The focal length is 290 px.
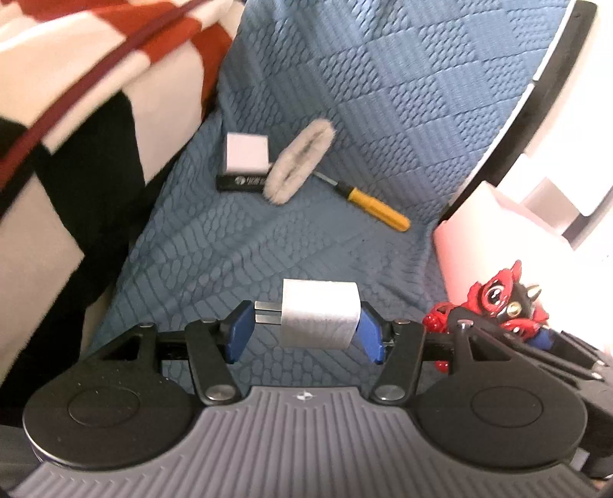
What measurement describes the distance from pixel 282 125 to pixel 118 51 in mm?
221

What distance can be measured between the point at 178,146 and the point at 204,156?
0.037 metres

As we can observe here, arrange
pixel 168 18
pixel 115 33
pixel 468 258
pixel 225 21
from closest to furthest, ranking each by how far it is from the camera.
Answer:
1. pixel 115 33
2. pixel 168 18
3. pixel 225 21
4. pixel 468 258

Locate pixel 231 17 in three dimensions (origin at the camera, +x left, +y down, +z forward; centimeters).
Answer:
(8.7, -26.3, 25.0)

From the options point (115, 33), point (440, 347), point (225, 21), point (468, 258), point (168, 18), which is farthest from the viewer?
point (468, 258)

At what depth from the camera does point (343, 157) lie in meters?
0.352

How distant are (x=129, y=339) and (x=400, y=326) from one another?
0.318 feet

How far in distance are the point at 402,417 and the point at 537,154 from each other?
42.2 centimetres

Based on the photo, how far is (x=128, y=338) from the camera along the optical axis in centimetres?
7.8

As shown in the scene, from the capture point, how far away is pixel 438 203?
0.378 metres

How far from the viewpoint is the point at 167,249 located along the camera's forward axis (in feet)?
0.748

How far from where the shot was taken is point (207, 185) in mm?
293

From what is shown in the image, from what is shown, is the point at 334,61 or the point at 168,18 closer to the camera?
the point at 168,18

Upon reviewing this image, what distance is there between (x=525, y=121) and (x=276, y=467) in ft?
1.444

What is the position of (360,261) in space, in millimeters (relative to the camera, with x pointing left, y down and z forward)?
(-62, 24, 313)

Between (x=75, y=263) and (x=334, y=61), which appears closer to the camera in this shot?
(x=75, y=263)

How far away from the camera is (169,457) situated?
0.122 ft

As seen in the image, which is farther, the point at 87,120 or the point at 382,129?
the point at 382,129

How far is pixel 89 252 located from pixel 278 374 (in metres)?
0.176

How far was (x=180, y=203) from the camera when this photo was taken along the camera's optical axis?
0.262 metres

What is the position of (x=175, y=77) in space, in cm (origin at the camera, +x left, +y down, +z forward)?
(11.3, -14.2, 20.0)

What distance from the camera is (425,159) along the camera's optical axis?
326mm

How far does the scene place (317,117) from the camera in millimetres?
315
